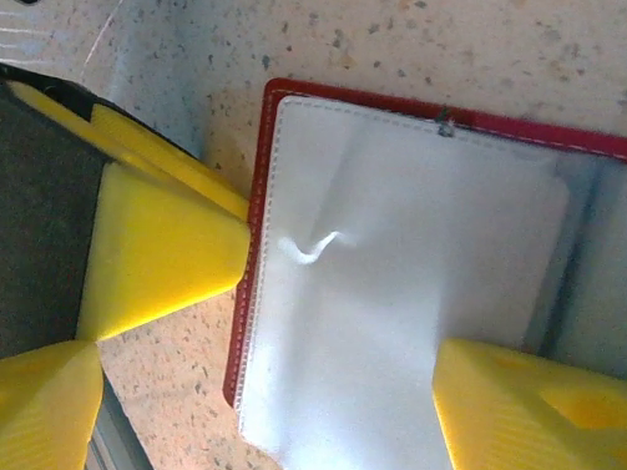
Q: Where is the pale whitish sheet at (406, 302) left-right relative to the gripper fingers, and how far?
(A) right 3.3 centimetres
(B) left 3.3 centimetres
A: A
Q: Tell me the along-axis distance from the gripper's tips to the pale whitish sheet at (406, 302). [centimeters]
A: 2.0 centimetres
